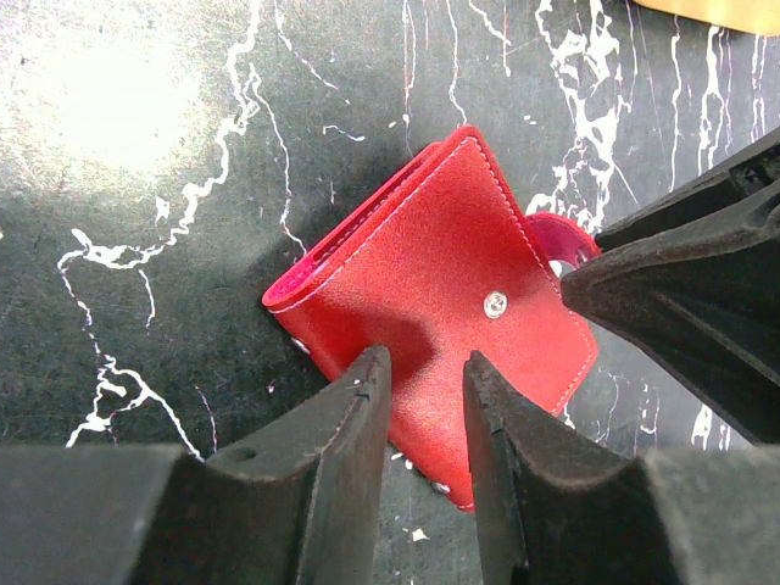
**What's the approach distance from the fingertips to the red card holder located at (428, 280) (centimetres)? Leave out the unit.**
1.9

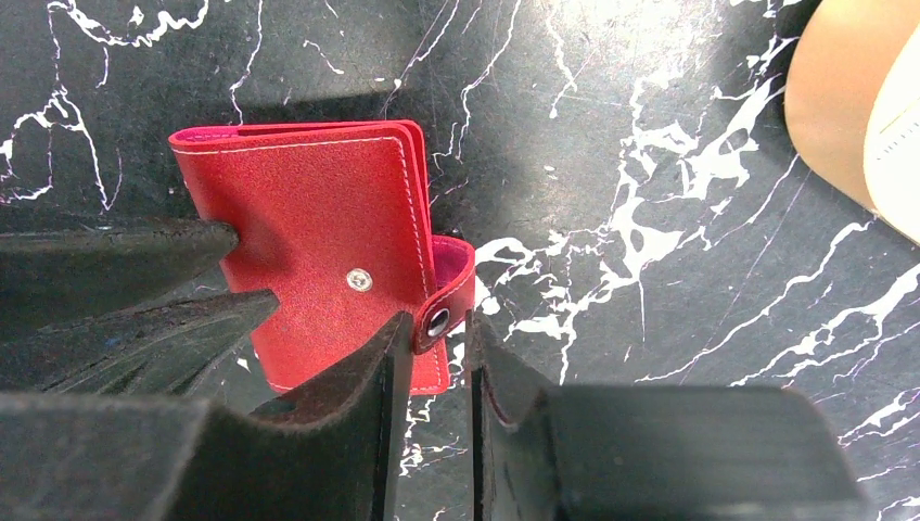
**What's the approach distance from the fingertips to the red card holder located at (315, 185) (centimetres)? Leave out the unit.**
2.6

